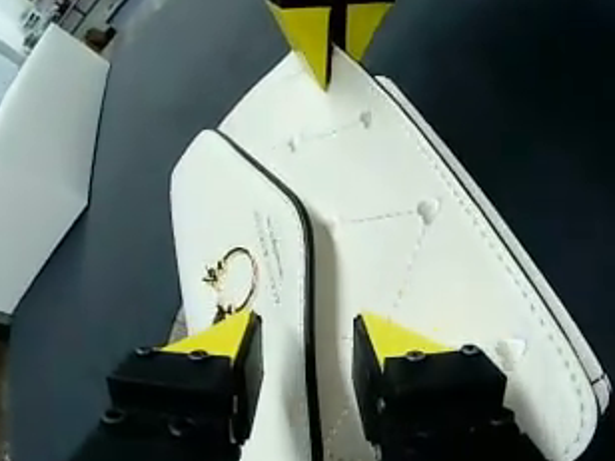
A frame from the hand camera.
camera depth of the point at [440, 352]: 3.6 in
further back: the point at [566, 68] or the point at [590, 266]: The point at [566, 68]
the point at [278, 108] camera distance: 7.6 in
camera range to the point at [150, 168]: 15.3 in
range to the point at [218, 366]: 3.5 in
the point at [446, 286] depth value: 4.5 in
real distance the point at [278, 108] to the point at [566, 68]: 5.5 in
